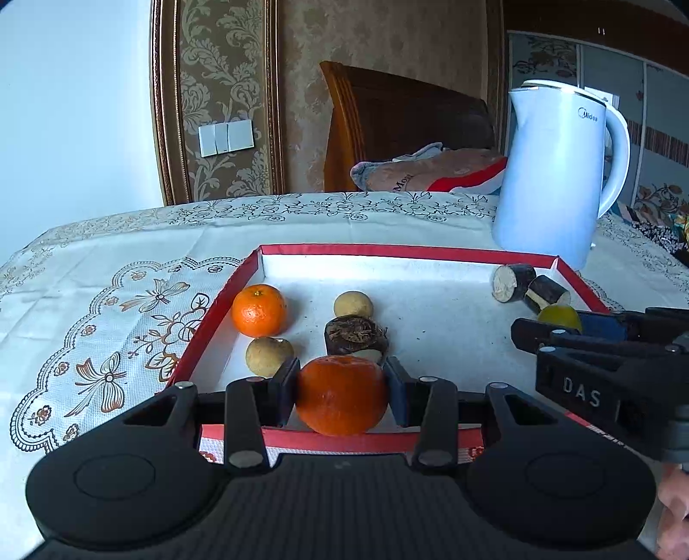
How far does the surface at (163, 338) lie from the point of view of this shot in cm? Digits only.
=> 23.6
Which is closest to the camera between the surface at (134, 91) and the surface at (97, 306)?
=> surface at (97, 306)
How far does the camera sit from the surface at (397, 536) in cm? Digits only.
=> 4.0
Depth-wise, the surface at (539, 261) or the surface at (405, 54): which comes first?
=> surface at (539, 261)
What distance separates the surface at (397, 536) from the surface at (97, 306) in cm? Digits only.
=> 35.6
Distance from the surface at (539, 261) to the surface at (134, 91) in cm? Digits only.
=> 92.7
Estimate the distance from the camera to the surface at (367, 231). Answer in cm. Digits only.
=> 42.0
